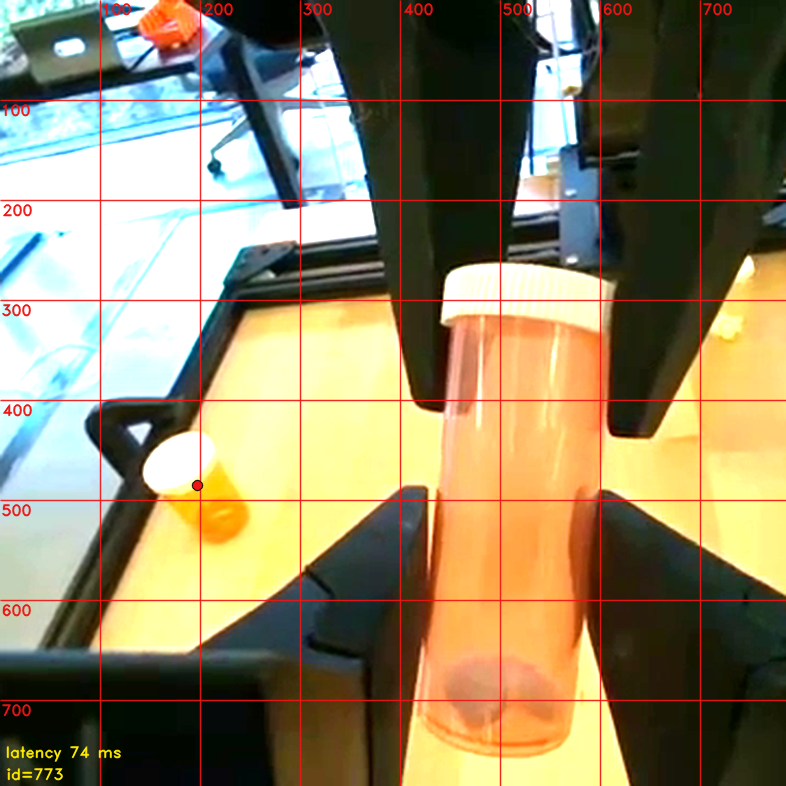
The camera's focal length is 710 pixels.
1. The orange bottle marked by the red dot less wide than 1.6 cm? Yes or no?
No.
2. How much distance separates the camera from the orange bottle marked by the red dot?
43 cm.
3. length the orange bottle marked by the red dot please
8 cm.
